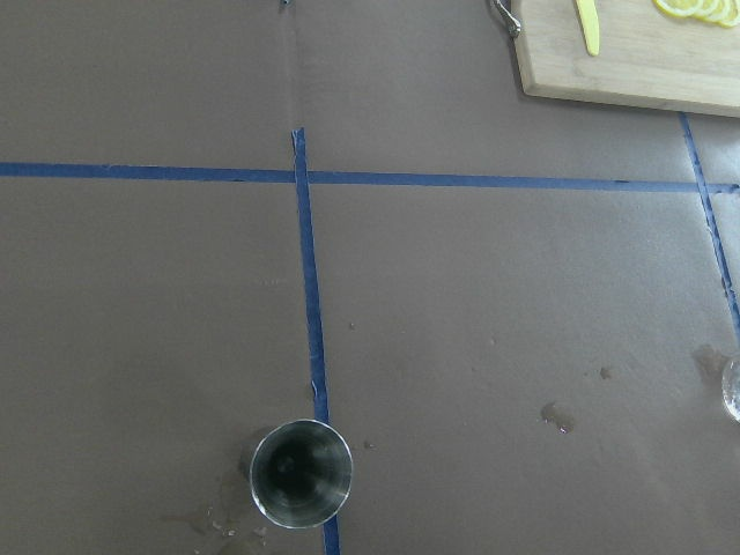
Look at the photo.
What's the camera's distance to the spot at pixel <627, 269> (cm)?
About 47.7 cm.
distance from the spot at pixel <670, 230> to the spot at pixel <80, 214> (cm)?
About 49.6 cm.
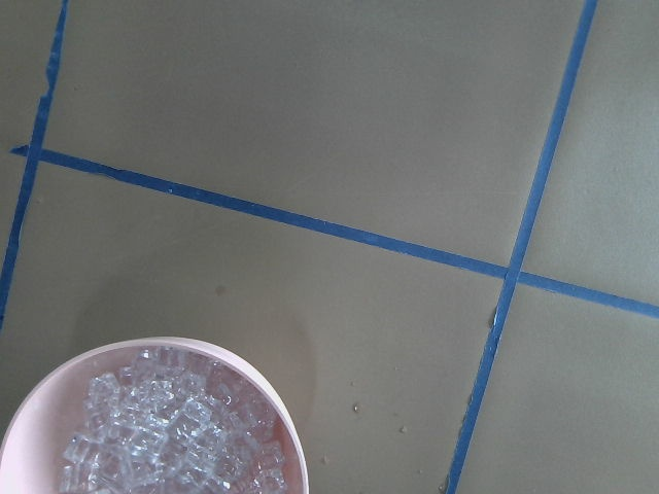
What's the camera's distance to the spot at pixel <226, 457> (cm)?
About 36.0 cm.
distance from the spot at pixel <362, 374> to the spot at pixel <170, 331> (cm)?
About 16.5 cm.
